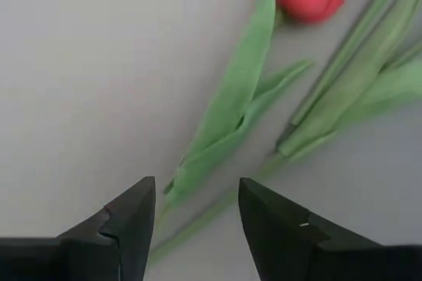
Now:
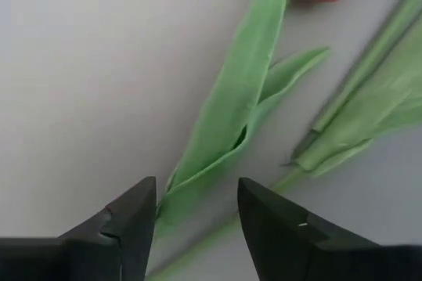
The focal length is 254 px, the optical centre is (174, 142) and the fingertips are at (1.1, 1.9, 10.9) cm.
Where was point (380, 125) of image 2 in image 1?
[341, 119]
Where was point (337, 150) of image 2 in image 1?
[309, 139]
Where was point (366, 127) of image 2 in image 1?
[330, 121]
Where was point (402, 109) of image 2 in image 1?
[355, 106]
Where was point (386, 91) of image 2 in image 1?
[344, 92]
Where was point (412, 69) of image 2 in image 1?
[364, 74]
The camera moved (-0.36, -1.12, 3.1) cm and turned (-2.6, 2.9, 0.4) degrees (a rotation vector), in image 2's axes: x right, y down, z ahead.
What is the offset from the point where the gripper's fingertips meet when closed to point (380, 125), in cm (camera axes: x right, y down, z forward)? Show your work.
In image 1: (341, 119)
Lens distortion: small
With the camera's turn undone = (341, 119) rotated by (2.6, -2.9, -0.4) degrees = (324, 107)
Disparity in x = 324 − 380 = -56 px
Pixels from centre = 324 − 174 = 150 px
Depth = (focal length × move right − pixels from centre × move ahead) / disparity = (254 × (-0.36) − 150 × 3.1) / (-56) = (-91.44 − 465) / (-56) = -556.44 / (-56) = 9.9 cm
Right of the camera ≈ 8.2 cm
Down from the camera ≈ -0.6 cm
Offset = (right, down, depth) − fingertips = (8.2, -0.6, 9.9) − (1.1, 1.9, 10.9) = (7.1, -2.5, -1.0) cm
Would the fingertips close on that exact spot? no
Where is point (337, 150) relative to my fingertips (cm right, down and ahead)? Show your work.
In image 1: (309, 139)
Lens distortion: small
With the camera's turn undone = (309, 139) rotated by (2.6, -2.9, -0.4) degrees = (293, 127)
Disparity in x = 293 − 337 = -44 px
Pixels from centre = 293 − 174 = 119 px
Depth = (focal length × move right − pixels from centre × move ahead) / disparity = (254 × (-0.36) − 119 × 3.1) / (-44) = (-91.44 − 368.9) / (-44) = -460.34 / (-44) = 10.5 cm
Right of the camera = (x − centre x) × depth / focal length = (337 − 174) × 10.5 / 254 = 6.7 cm
Down from the camera = (y − centre y) × depth / focal length = (150 − 142) × 10.5 / 254 = 0.3 cm
Offset = (right, down, depth) − fingertips = (6.7, 0.3, 10.5) − (1.1, 1.9, 10.9) = (5.6, -1.6, -0.4) cm
Would the fingertips close on that exact spot? no
